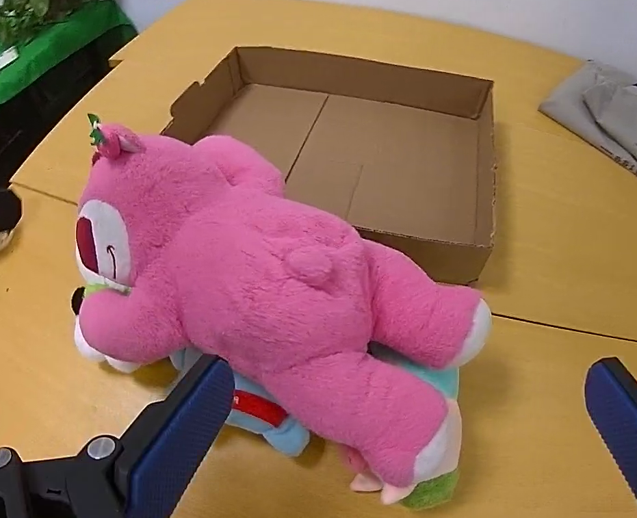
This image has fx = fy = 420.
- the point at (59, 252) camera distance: 52 cm.
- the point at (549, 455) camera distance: 35 cm.
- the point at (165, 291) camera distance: 27 cm.
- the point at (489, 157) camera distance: 50 cm.
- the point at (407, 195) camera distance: 54 cm.
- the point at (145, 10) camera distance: 111 cm.
